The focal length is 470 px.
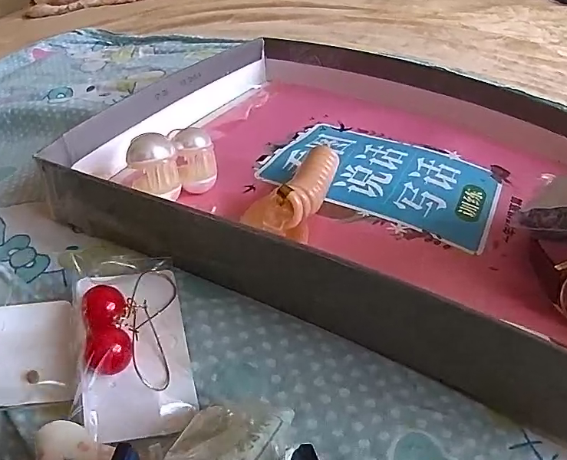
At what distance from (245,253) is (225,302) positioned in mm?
27

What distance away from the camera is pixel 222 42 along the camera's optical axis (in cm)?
47.1

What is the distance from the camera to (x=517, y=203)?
238 millimetres

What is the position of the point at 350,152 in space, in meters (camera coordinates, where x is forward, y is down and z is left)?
(0.270, -0.046, -0.039)

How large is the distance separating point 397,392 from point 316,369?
0.029 m

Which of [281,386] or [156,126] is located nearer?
[281,386]

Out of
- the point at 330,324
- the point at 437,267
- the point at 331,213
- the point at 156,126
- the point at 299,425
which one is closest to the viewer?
the point at 299,425

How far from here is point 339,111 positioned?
324 millimetres

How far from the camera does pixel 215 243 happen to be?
171 mm

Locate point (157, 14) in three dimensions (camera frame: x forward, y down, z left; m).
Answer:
(0.676, -0.353, 0.181)

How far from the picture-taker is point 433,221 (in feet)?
0.730

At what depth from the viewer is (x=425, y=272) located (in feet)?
0.632

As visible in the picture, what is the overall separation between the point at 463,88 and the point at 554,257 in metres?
0.172

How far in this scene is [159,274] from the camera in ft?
0.614

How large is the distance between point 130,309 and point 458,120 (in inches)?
10.13

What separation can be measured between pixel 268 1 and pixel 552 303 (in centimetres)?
63.9

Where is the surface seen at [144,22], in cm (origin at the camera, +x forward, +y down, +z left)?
(63.0, -31.7, 18.8)

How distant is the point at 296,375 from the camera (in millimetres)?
155

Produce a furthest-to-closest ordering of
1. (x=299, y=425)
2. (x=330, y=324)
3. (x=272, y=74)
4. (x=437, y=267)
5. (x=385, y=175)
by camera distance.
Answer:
(x=272, y=74), (x=385, y=175), (x=437, y=267), (x=330, y=324), (x=299, y=425)

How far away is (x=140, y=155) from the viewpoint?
0.694 ft

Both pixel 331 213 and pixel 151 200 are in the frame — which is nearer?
pixel 151 200

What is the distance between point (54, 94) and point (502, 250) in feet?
1.220

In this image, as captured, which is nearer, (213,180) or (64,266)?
(64,266)
